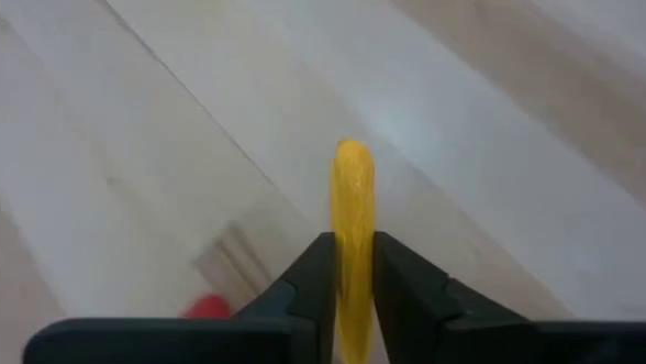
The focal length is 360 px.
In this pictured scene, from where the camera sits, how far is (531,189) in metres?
0.127

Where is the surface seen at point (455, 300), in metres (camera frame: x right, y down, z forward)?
(0.023, 0.021, 0.064)

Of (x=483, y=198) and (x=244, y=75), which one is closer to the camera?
(x=483, y=198)

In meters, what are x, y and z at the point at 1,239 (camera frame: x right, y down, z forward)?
(-0.137, 0.024, 0.150)

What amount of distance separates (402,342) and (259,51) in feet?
0.414

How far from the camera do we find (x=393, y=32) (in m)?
0.146

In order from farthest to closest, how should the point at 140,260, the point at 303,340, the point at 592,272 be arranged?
1. the point at 140,260
2. the point at 592,272
3. the point at 303,340

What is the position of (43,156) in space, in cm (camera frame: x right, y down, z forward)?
(-12.4, -1.1, 15.5)

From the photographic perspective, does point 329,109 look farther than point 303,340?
Yes

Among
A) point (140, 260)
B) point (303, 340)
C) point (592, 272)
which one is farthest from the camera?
point (140, 260)

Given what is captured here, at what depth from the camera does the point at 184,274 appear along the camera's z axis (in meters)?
0.137

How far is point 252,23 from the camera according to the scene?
0.509 ft

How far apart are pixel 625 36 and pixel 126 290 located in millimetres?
214

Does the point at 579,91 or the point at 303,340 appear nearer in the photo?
the point at 303,340

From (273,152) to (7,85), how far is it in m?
0.136

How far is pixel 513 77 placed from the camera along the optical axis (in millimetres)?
136

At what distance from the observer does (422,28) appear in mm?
145

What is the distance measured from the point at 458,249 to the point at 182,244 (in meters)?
0.104

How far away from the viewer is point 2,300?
144 mm

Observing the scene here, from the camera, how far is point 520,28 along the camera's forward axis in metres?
0.140

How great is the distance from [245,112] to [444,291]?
0.357 feet

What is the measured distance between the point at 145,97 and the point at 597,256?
7.26 inches

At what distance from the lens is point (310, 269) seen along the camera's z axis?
0.253ft
